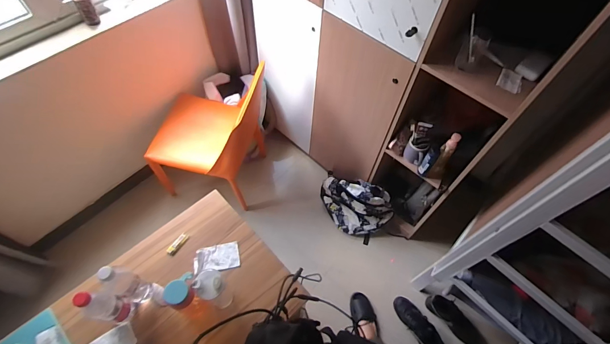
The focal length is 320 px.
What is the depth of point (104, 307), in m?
0.770
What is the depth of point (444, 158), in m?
1.298
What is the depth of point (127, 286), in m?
0.797
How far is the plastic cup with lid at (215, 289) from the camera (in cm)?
84.6
